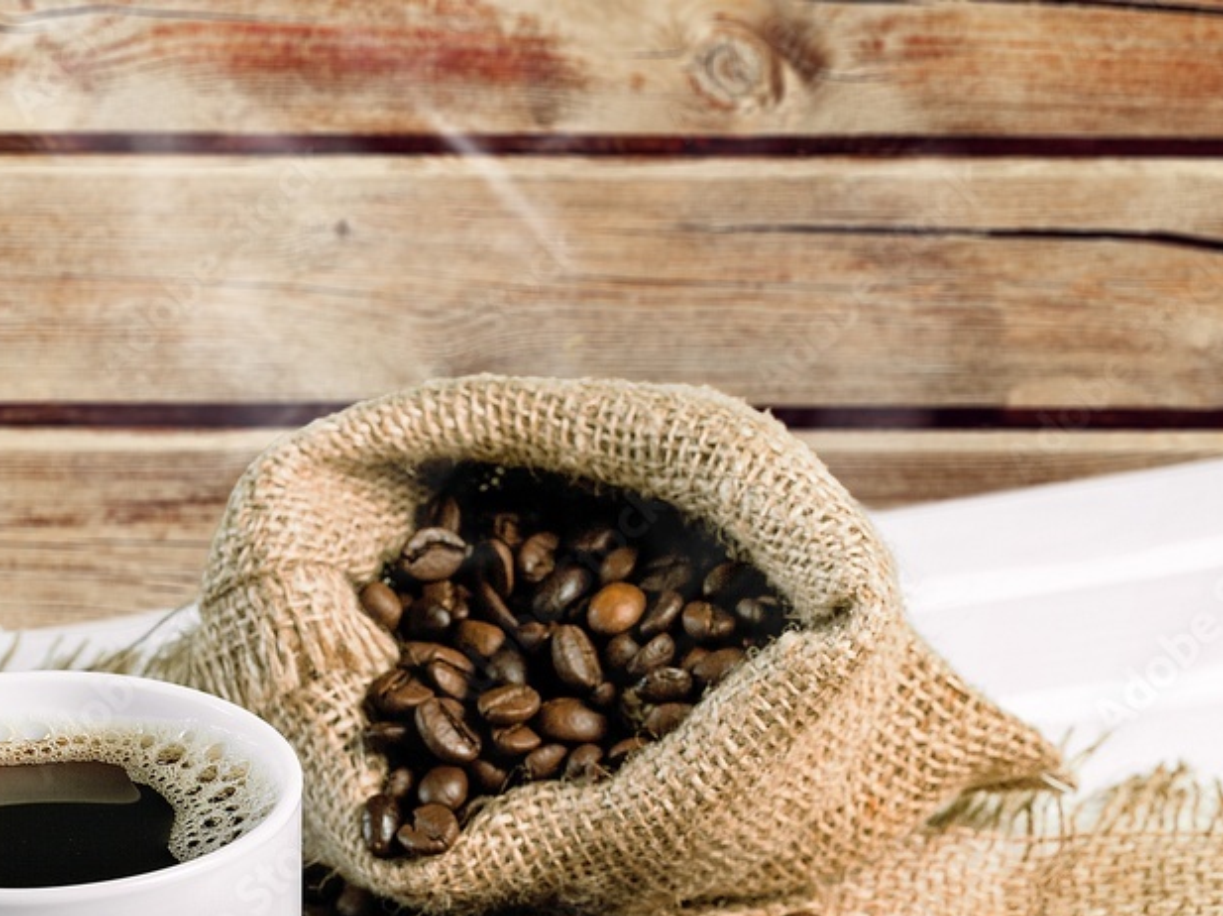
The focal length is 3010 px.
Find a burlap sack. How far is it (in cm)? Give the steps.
Pixel: (676, 798)
Edges: (217, 560), (1057, 766)
Size in pixels = √((1057 − 217)² + (766 − 560)²) = 865 px
Real size ≈ 14.5 cm
Depth = focal length × real size ÷ size in pixels = 3010 × 14.5 ÷ 865 = 50.5 cm
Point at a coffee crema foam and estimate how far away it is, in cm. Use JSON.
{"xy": [133, 748], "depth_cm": 44.5}
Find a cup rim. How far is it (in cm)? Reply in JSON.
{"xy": [52, 895], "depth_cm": 39.0}
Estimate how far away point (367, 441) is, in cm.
51.8
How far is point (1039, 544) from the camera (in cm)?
65.9
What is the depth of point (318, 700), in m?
0.507
